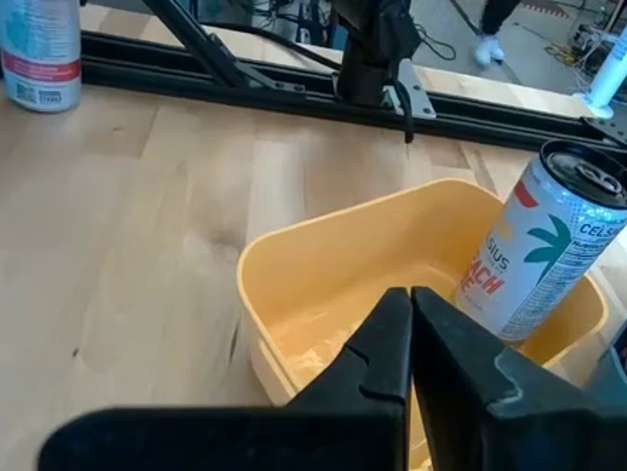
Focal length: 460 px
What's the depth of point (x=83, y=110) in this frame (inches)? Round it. around 18 in
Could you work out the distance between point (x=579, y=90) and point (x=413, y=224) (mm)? around 3412 mm
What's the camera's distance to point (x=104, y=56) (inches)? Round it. around 21 in
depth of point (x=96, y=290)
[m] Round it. around 0.31 m
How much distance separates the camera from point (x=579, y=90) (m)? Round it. around 3.06 m
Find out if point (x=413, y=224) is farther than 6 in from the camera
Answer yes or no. yes
